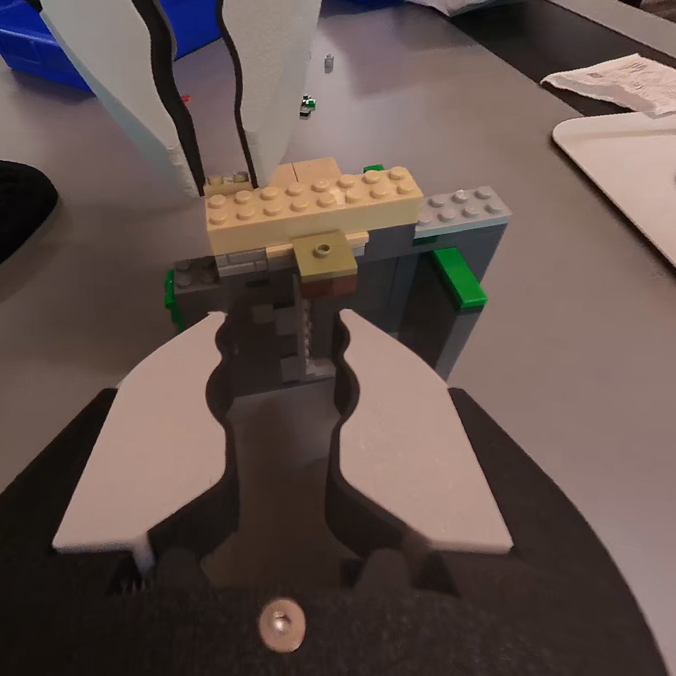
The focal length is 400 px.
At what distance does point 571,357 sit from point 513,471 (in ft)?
0.502

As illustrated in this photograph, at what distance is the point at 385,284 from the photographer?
15.2 cm

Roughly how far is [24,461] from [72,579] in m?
0.152

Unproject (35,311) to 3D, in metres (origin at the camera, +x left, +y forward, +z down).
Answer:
(0.180, 0.215, -0.016)

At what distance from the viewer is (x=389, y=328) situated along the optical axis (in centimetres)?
17.4

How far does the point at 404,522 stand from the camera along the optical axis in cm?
6.7

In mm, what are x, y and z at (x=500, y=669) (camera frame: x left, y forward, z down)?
(-18, 49, 38)

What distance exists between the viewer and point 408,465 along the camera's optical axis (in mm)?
77

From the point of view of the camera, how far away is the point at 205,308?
0.447 feet

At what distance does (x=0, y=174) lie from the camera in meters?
0.265

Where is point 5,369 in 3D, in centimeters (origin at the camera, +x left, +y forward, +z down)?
(17.7, 18.9, 1.7)

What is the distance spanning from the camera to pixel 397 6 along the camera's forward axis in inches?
21.23

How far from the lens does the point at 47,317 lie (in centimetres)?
21.2

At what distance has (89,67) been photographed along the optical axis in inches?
3.70
